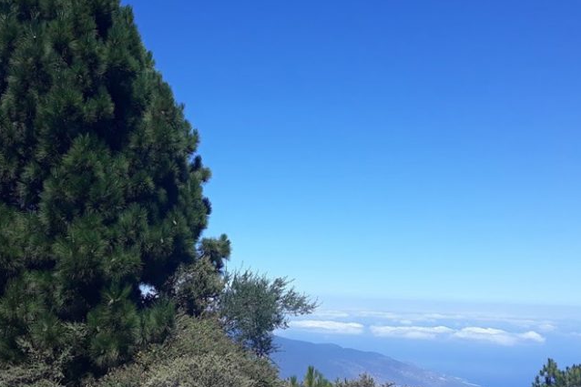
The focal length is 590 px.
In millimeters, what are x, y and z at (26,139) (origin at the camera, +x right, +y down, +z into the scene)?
(-5303, -1082, 11581)

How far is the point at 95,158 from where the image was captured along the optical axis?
11.1m

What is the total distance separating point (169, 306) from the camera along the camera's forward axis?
12.0 m

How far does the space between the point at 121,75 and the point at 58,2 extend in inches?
77.4

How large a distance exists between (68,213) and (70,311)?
1896 millimetres

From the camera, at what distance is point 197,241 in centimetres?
1410

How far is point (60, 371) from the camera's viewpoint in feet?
34.6

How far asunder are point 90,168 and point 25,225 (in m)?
1.66

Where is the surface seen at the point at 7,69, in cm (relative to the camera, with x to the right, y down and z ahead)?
(-584, -256, 1188)

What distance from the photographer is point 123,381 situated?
10179mm

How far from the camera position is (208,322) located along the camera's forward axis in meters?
14.0

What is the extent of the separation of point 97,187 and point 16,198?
2.25 metres

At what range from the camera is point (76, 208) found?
11.2m

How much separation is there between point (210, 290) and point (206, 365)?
28.3 feet

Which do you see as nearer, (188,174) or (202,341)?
(202,341)

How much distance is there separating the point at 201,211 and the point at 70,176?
167 inches

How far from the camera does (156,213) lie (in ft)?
40.7

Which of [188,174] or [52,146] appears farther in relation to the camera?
[188,174]

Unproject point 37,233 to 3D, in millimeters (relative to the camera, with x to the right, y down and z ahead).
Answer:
(-4821, 765, 10984)

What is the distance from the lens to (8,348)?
10.8 m
